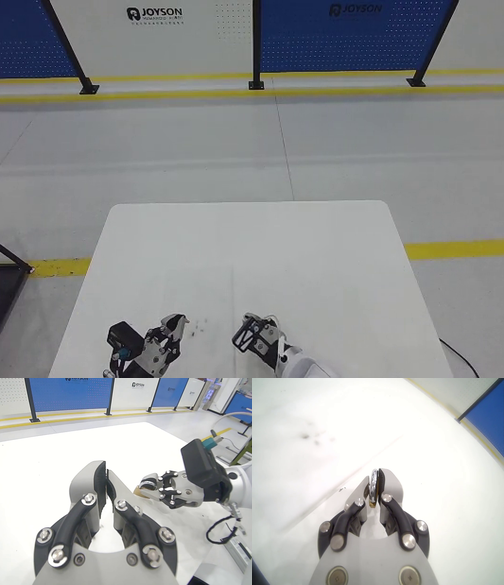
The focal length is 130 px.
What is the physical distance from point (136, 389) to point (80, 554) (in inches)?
135.40

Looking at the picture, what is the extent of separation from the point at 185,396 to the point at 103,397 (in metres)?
3.203

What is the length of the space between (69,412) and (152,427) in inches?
77.76

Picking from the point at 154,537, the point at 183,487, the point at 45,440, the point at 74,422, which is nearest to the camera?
the point at 154,537

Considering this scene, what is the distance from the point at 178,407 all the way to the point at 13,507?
5.414 meters

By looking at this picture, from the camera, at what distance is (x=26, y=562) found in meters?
0.179

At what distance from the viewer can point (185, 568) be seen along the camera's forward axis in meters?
0.242

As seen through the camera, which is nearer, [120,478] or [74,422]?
[120,478]

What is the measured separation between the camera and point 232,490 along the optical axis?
230 mm

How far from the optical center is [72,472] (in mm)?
339

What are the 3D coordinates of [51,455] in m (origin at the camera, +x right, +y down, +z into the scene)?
(-0.242, -0.085, 0.371)

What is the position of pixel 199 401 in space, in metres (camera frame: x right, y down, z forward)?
(2.722, -2.944, 4.546)

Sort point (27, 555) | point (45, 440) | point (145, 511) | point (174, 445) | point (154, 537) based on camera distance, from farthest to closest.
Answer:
point (174, 445) > point (45, 440) > point (145, 511) > point (27, 555) > point (154, 537)

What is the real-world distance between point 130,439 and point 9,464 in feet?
1.535

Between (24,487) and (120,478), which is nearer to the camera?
(24,487)

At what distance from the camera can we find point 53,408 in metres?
1.795

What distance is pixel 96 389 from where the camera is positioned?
2.086m

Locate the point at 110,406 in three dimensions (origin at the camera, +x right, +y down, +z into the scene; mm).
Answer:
(-314, -1646, 2555)

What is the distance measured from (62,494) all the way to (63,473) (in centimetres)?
7.7

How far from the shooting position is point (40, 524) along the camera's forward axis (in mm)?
224

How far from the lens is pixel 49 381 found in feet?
5.027

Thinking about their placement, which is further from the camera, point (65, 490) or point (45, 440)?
point (45, 440)

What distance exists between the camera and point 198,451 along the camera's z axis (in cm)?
18.3
